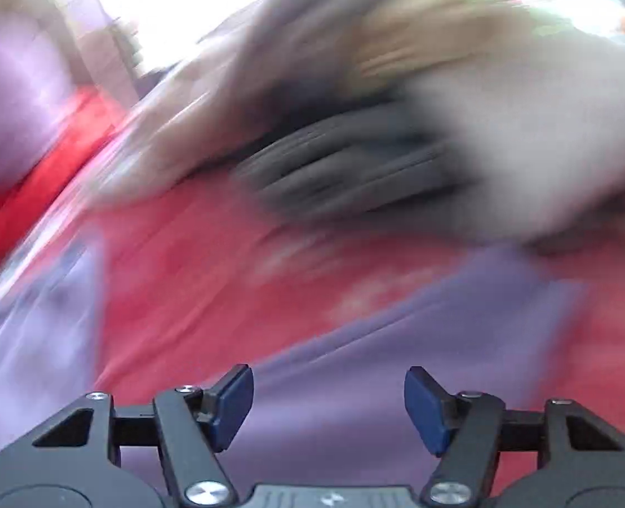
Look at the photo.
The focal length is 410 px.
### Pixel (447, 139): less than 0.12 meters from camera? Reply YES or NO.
NO

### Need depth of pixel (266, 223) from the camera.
Approx. 0.356 meters

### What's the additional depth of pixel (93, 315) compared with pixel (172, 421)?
Approx. 0.254 meters

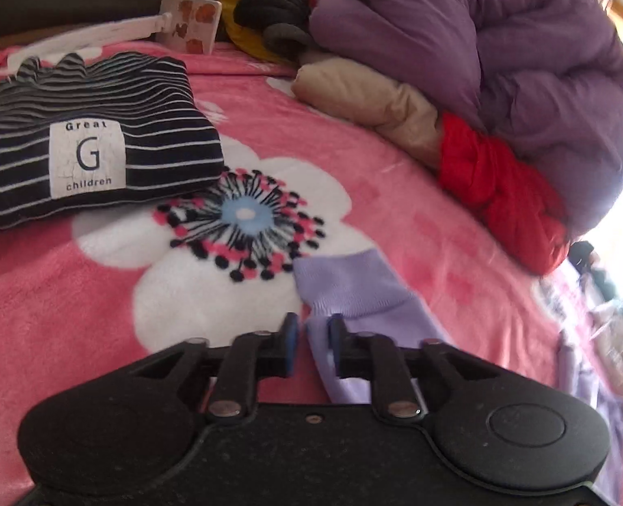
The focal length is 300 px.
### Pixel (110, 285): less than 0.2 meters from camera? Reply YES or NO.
YES

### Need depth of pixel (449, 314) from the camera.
Approx. 0.265 meters

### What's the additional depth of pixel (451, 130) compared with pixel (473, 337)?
Approx. 0.171 meters

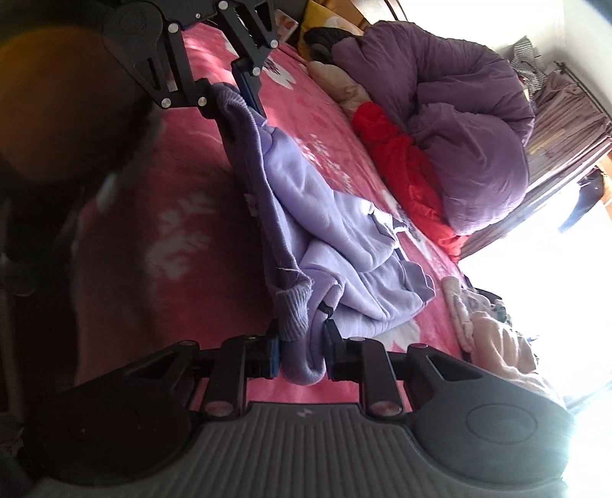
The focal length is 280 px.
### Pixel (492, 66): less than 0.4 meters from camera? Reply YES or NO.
NO

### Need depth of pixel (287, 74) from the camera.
Approx. 0.645 meters

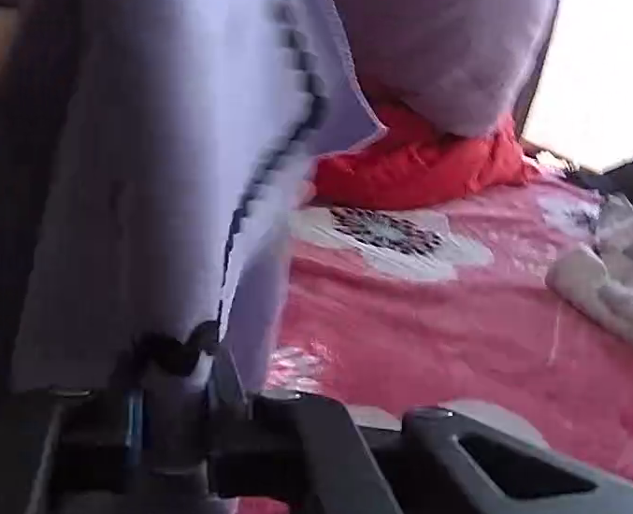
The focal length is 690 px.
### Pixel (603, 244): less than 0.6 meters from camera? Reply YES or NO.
NO

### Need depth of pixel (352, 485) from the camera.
Approx. 0.076 meters

